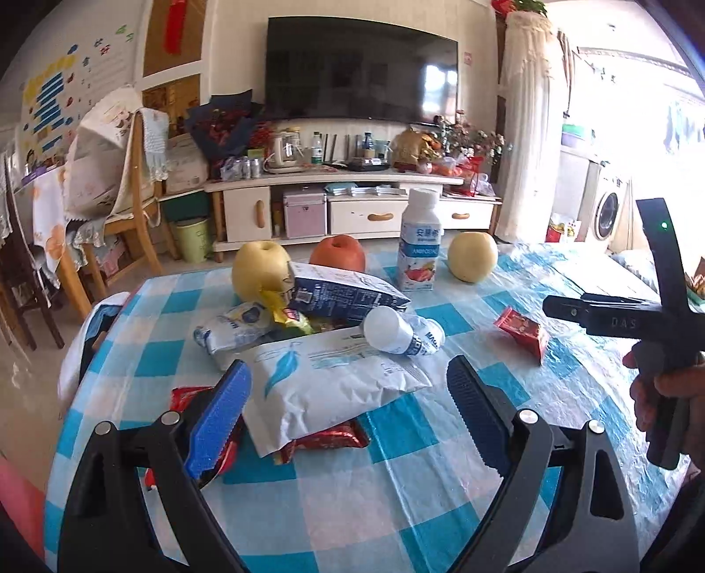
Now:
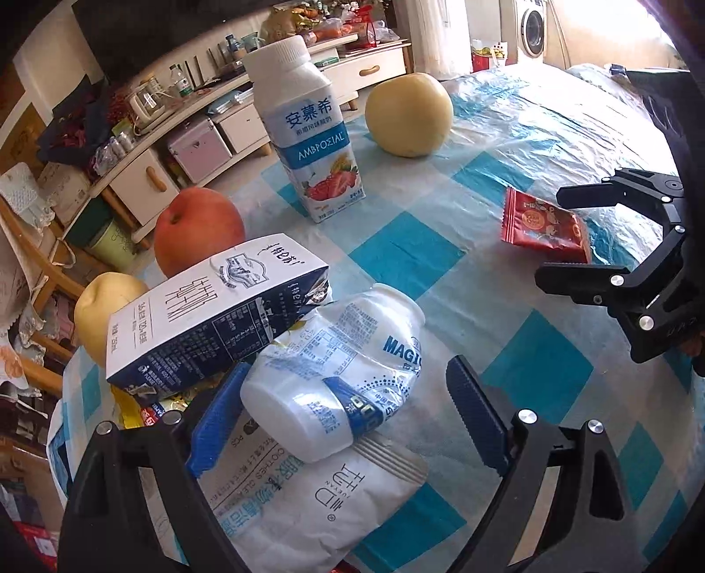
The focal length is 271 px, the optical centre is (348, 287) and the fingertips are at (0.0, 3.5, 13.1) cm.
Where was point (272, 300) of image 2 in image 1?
[383, 299]
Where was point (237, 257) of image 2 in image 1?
[368, 278]
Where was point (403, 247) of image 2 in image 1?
[443, 316]
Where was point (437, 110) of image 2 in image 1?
[486, 260]
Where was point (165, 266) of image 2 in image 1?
[323, 263]
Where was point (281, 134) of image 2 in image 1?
[411, 236]
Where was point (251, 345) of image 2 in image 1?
[360, 313]
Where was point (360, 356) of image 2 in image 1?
[415, 332]
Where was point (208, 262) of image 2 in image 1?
[352, 272]
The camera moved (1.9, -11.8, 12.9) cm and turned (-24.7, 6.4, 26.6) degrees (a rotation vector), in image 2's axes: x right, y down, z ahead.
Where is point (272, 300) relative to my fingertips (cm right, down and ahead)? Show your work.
Match in image 1: (383, 299)
Lens distortion: small
With the camera's turn undone = (383, 299) rotated by (24.7, -6.4, -26.6) degrees = (328, 170)
Shift in y = 170 - 300 = -130 px
Pixels from centre = 170 - 287 = -117 px
Depth = (focal length · move down - pixels from centre · move ahead) / shift = (271 · (-11.8) - (-117) · 12.9) / (-130) = (-3197.8 - (-1509.3)) / (-130) = -1688.5 / (-130) = 13.0 cm
Right of the camera ≈ -3.8 cm
Down from the camera ≈ 0.6 cm
Offset = (right, down, depth) - fingertips = (-3.8, 0.6, 13.0) - (0.0, 3.5, 13.1) = (-3.8, -2.9, -0.1) cm
Between the fingers? no
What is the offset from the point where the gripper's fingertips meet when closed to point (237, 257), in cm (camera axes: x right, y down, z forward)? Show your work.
Match in image 1: (368, 278)
Lens distortion: small
With the camera's turn undone = (368, 278) rotated by (24.7, -6.4, -26.6) degrees = (303, 154)
Shift in y = 154 - 257 = -103 px
Pixels from centre = 154 - 287 = -133 px
Depth = (focal length · move down - pixels from centre · move ahead) / shift = (271 · (-11.8) - (-133) · 12.9) / (-103) = (-3197.8 - (-1715.7)) / (-103) = -1482.1 / (-103) = 14.4 cm
Right of the camera ≈ -6.3 cm
Down from the camera ≈ -1.7 cm
Offset = (right, down, depth) - fingertips = (-6.3, -1.7, 14.4) - (0.0, 3.5, 13.1) = (-6.3, -5.2, 1.3) cm
Between the fingers? no
